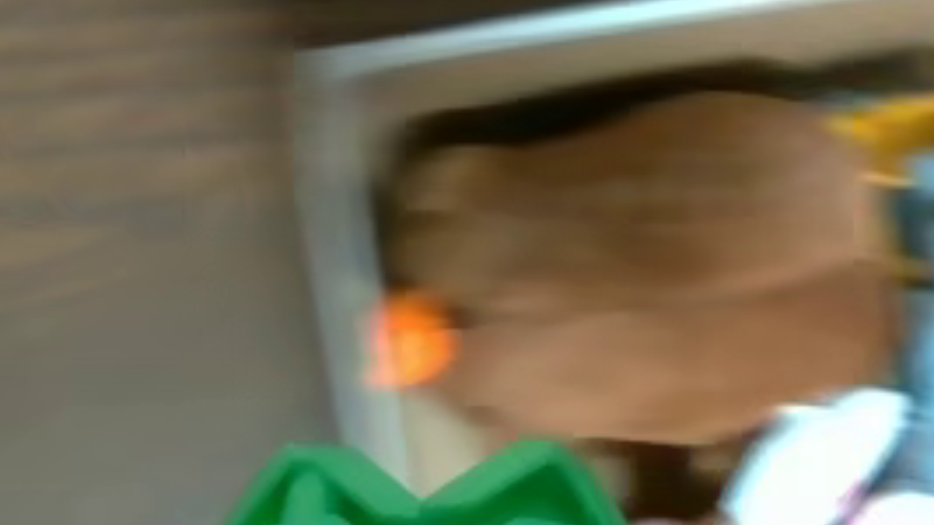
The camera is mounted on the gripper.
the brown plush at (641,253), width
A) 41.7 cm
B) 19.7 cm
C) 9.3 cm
C
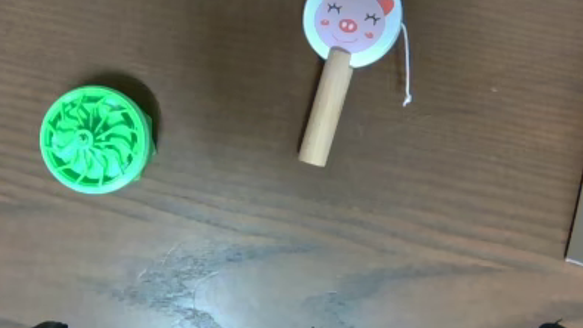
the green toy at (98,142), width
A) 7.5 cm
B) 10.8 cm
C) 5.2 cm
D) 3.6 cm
C
